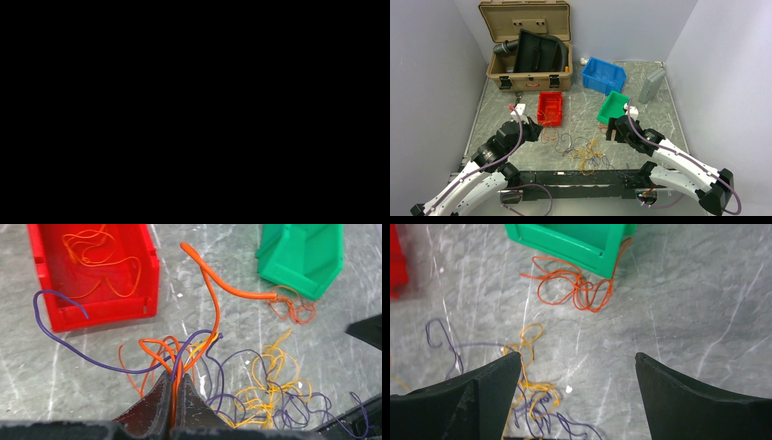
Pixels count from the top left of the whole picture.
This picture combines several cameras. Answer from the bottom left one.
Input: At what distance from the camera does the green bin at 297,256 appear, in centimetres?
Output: The camera is 51.0 centimetres from the green bin at 297,256.
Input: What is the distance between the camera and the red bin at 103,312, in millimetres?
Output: That's 293 millimetres.
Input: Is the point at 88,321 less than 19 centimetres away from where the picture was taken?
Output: nope
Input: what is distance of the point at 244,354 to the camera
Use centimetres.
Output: I'd estimate 40.0 centimetres.
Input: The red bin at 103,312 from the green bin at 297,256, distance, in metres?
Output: It's about 0.391 metres.
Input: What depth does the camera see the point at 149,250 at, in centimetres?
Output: 29.3 centimetres.
